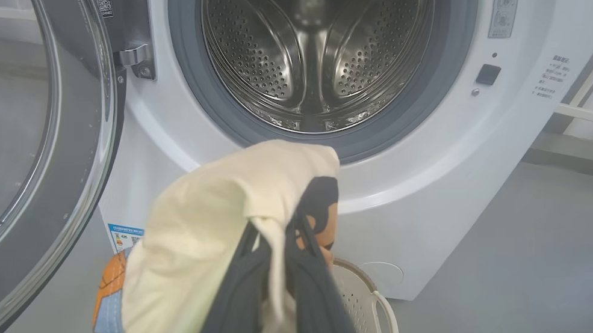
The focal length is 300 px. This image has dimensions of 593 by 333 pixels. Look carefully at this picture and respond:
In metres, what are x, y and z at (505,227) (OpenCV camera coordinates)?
(0.589, 0.173, 0.864)

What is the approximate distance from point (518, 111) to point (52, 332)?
708 mm

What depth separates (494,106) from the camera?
14.09 inches

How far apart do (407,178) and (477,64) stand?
0.164 metres

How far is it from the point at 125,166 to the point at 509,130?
1.608 ft

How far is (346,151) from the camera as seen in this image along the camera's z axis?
40.5 cm

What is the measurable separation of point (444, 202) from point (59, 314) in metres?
0.614

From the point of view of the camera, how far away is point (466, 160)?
0.391 m

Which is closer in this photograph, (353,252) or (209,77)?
(209,77)

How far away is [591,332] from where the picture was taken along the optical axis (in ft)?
2.035

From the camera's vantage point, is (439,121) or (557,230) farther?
(557,230)

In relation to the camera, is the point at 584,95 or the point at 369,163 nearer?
the point at 369,163

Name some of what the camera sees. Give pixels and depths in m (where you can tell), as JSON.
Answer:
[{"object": "basket", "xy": [367, 303], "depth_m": 0.464}, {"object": "cream garment", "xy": [201, 214]}]

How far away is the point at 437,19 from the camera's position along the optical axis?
0.318 m

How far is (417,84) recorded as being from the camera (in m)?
0.361

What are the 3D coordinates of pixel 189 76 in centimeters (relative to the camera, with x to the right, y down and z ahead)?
(-12.4, -10.4, 34.1)

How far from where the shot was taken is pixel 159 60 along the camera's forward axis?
0.328 meters

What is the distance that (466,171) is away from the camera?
40.1 cm
